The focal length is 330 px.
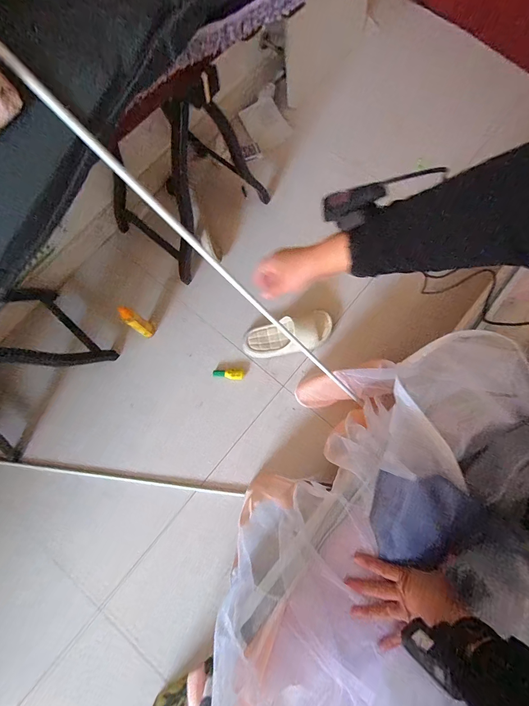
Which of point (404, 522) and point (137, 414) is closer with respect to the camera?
point (404, 522)

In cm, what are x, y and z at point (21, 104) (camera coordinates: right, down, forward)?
(-31.2, -31.8, 41.8)

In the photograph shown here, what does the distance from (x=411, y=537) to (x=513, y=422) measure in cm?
23.9

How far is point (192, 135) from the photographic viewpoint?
1.050 meters

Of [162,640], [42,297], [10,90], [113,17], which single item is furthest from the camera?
[42,297]

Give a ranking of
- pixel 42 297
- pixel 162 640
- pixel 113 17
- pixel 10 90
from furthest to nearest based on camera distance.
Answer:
pixel 42 297 > pixel 162 640 > pixel 113 17 > pixel 10 90

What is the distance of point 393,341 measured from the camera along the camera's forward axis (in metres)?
0.996

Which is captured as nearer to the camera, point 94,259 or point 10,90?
point 10,90

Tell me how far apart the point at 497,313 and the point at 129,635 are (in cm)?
122.3

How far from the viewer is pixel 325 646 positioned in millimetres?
459

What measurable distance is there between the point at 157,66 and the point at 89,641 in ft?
4.483

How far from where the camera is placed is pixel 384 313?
0.990 metres

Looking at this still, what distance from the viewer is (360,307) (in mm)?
999

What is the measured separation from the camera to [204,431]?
100.3 cm

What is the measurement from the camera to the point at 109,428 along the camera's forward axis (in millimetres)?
1025

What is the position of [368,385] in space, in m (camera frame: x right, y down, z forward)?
(0.265, 0.084, 0.827)

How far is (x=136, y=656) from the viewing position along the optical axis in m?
0.887

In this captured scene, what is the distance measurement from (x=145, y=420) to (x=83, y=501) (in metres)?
0.424

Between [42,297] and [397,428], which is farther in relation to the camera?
[42,297]

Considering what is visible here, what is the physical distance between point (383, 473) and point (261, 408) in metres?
0.540

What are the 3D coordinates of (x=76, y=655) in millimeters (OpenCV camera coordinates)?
(-516, 827, 890)

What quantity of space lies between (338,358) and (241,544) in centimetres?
58.0

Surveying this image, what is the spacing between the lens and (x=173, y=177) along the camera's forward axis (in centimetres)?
102.2
